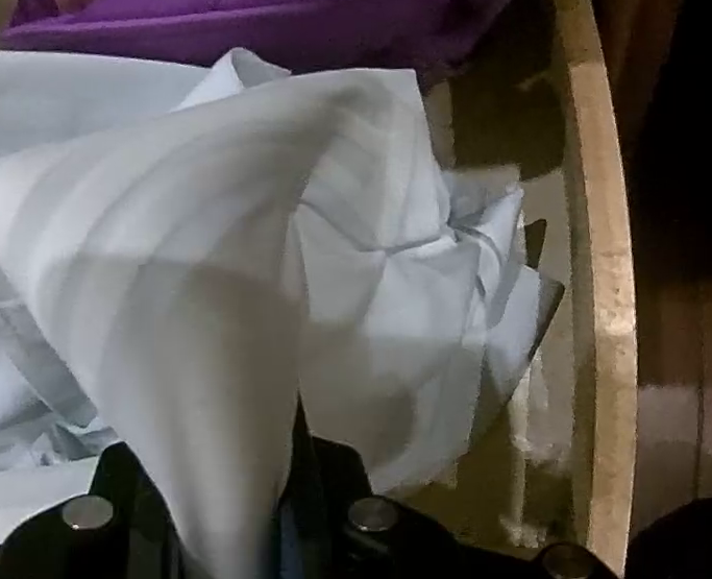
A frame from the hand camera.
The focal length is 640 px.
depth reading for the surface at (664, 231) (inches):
17
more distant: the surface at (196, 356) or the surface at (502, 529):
surface at (502, 529)
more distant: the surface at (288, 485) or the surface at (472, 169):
surface at (472, 169)
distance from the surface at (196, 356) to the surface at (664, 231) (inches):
16
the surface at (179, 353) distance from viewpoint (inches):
4
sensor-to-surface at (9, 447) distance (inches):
5
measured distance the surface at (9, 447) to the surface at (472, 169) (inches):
6
